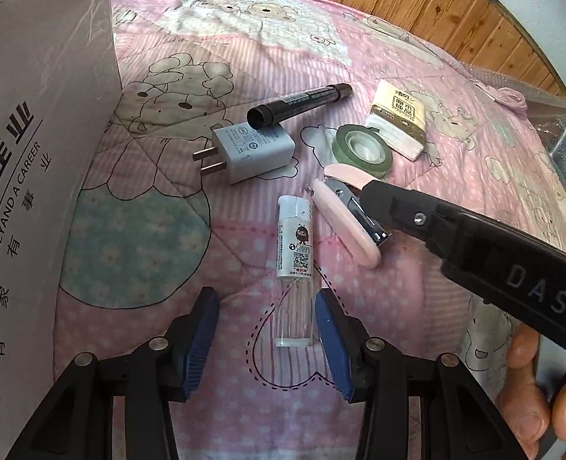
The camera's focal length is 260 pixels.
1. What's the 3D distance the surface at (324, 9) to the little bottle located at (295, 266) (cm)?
45.8 centimeters.
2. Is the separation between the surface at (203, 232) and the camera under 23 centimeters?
Yes.
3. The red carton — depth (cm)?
I can't answer that: there isn't a red carton in the photo.
